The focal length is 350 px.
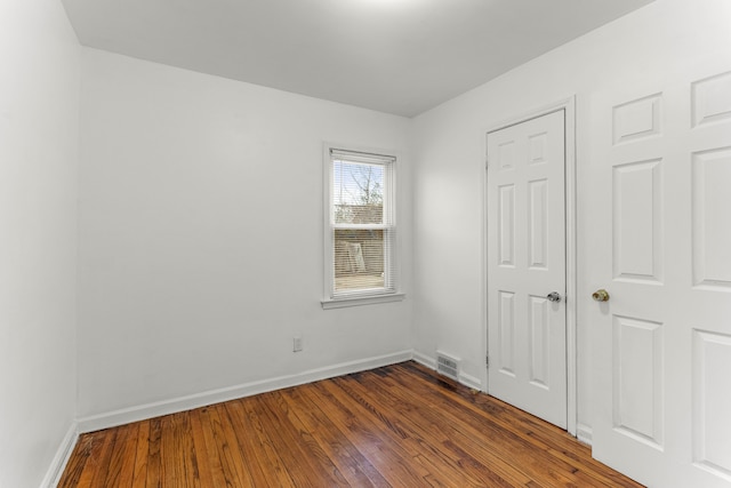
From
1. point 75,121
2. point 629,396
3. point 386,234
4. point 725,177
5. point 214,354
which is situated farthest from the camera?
point 386,234

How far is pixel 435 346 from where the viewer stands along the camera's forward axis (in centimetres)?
350

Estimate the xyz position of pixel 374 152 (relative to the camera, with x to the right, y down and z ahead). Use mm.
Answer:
(87, -925, 3566)

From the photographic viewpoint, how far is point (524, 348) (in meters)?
2.63

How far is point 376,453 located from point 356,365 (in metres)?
1.33

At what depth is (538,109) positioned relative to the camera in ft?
8.22

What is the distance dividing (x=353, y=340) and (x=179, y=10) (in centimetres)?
286

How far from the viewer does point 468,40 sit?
7.59ft

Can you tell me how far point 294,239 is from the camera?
315 cm

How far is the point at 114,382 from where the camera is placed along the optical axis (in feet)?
8.04

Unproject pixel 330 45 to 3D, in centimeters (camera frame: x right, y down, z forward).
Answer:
(-23, -134, 237)

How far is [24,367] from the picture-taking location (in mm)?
1525

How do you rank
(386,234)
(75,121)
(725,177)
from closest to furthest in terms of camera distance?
(725,177) → (75,121) → (386,234)

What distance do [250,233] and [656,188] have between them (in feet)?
8.93

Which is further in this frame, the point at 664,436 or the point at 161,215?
the point at 161,215

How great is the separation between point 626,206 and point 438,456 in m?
1.79

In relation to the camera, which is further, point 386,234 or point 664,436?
point 386,234

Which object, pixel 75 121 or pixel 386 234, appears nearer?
pixel 75 121

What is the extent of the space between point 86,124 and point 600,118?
10.7 ft

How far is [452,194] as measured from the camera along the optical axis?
3277mm

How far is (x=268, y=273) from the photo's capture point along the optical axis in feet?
9.93

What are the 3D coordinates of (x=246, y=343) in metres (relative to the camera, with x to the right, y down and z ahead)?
(-0.99, 0.83, 2.93)

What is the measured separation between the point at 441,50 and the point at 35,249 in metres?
2.60
